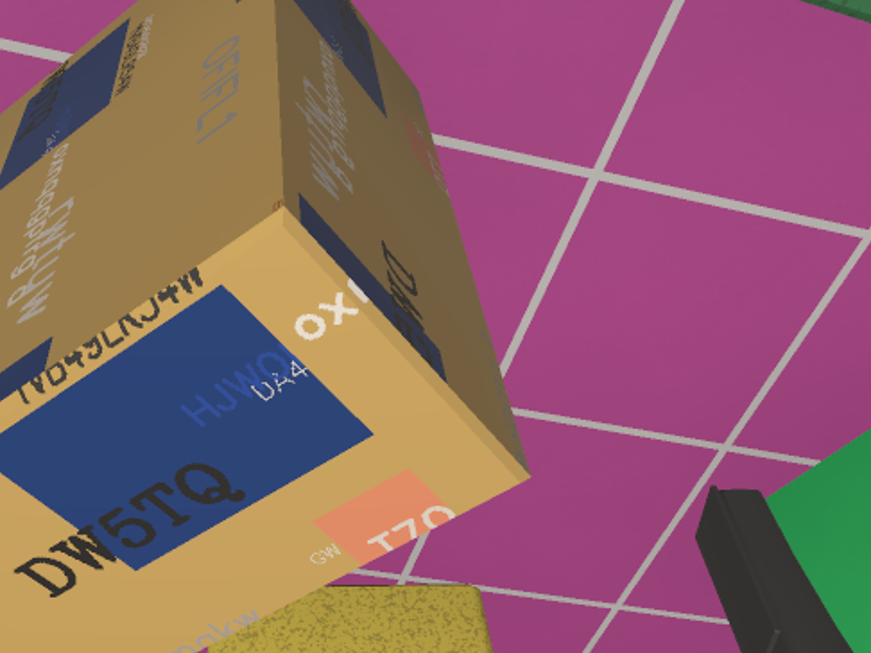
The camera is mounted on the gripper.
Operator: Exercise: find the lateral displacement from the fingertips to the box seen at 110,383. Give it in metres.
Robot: 0.017 meters left
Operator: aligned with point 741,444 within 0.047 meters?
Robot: no
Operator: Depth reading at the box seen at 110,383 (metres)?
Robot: about 0.081 meters
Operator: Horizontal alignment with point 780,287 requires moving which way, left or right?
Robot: right
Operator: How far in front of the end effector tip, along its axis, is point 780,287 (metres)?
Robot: about 0.044 meters
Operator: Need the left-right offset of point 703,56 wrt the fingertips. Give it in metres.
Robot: 0.058 meters right
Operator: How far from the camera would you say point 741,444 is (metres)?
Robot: about 0.200 meters
